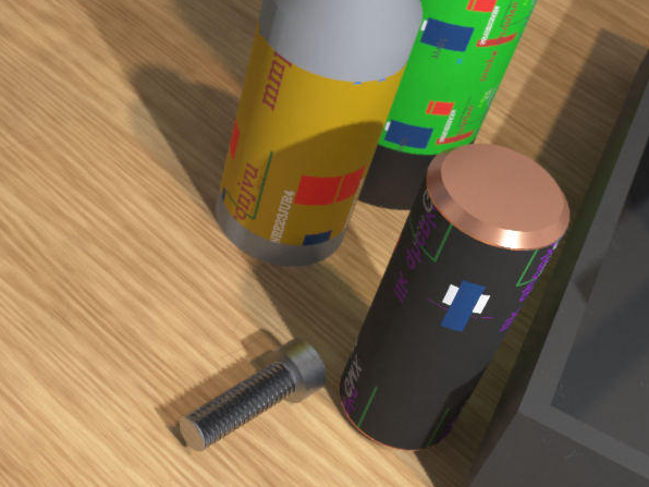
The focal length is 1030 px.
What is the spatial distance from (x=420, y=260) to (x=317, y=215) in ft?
0.38

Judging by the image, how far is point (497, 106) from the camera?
637 millimetres

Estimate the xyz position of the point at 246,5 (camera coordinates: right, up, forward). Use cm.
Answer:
(-4.9, 15.1, 65.0)

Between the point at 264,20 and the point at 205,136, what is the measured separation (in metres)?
0.14

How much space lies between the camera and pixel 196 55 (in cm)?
60.2

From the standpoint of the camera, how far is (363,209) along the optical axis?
21.35 inches

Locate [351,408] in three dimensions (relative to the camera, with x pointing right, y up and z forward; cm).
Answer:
(1.1, -7.0, 43.8)

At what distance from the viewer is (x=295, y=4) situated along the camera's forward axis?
0.41 meters

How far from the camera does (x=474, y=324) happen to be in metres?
0.38

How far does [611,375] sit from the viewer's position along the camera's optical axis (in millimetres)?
498

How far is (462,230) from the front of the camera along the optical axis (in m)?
0.35

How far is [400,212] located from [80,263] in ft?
0.57

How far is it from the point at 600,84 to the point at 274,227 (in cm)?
30.2

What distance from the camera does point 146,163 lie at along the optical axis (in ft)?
1.73

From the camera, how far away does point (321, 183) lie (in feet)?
1.52

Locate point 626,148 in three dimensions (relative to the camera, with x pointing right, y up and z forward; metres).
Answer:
(0.146, 0.046, 0.504)
